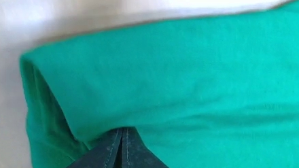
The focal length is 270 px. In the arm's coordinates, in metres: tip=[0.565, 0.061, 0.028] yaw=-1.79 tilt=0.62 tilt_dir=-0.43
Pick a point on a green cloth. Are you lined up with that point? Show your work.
Green cloth: at (220, 82)
Going straight down, the gripper lands at: (121, 124)
Gap right in the picture: about 0.056 m
Gap up in the picture: about 0.024 m
Picture right, in the arm's axes = (cos(yaw), sin(yaw)) = (cos(-1.79), sin(-1.79)) = (-0.217, -0.976)
Picture up, in the arm's axes = (-sin(yaw), cos(yaw)) = (0.976, -0.217)
Move = gap right * picture right + gap up * picture up = 0.056 * (-0.217, -0.976) + 0.024 * (0.976, -0.217) = (0.011, -0.060) m
Goal = tip + move = (0.565, 0.061) + (0.011, -0.060) = (0.576, 0.001) m
Length of the move = sqrt(0.011^2 + (-0.060)^2) = 0.061 m
Lined up (within 0.02 m)? 0.061 >= 0.02, so no
